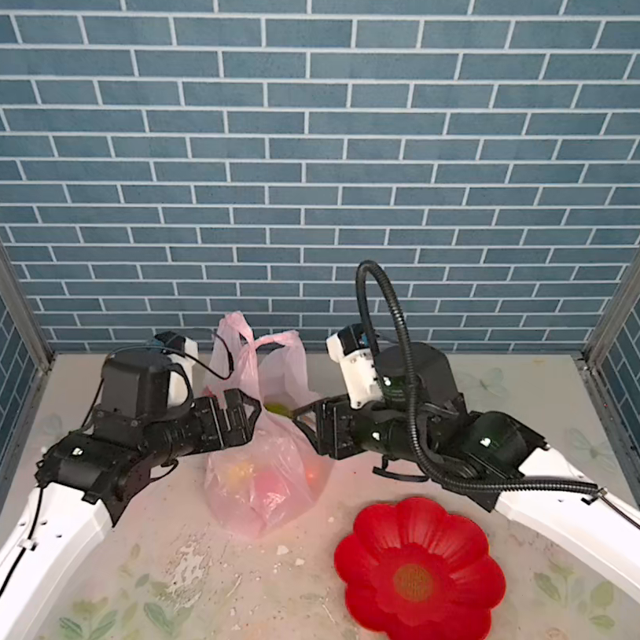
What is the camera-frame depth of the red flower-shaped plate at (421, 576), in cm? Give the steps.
Edge pixels: (351, 535), (491, 617)
Physical span ~ 23.7 cm
Span in pixels = sqrt((491 - 351)**2 + (617 - 535)**2) = 162 px
Focal length ~ 580 px
Depth = focal length * physical span / span in pixels = 580 * 23.7 / 162 = 84.9 cm
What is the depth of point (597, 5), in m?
0.777
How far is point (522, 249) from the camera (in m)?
1.071
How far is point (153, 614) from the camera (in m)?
0.880
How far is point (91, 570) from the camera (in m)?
0.918
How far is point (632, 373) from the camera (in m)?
1.153
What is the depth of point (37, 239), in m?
1.052
